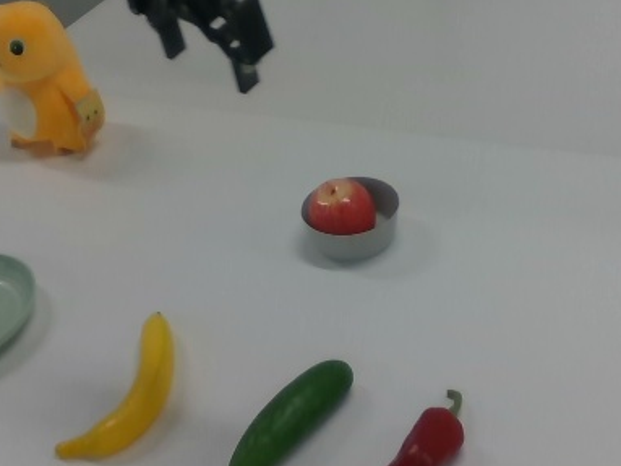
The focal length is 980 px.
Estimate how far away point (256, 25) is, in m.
0.788
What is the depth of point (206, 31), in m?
0.805
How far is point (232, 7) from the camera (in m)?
0.767
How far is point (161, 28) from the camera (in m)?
0.872
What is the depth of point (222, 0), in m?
0.781
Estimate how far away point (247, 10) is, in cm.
77.6
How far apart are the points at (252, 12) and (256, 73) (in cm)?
7.2
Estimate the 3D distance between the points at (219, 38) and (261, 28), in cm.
3.7
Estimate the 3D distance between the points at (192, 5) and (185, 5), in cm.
0.6
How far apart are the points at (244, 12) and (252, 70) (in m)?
0.070
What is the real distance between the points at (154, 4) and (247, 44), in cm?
10.0
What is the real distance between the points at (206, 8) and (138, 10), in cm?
10.2
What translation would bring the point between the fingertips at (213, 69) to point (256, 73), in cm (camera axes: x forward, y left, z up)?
-4.1, -4.1, -0.8
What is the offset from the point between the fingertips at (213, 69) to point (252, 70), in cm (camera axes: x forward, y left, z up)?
-4.8, -3.7, -0.6
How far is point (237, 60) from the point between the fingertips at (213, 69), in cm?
6.9
